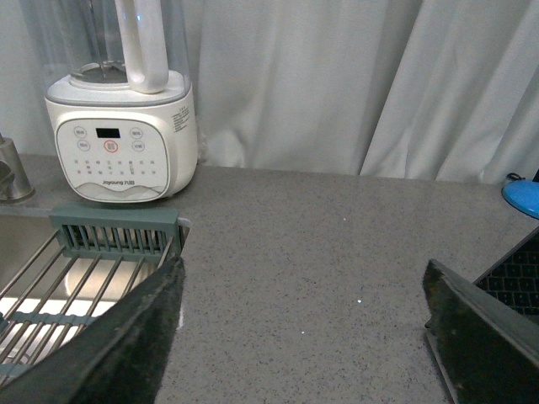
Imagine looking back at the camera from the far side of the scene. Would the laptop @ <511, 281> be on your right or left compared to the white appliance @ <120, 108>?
left
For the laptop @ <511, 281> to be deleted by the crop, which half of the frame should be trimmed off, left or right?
right
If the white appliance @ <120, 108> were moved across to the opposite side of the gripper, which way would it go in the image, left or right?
right
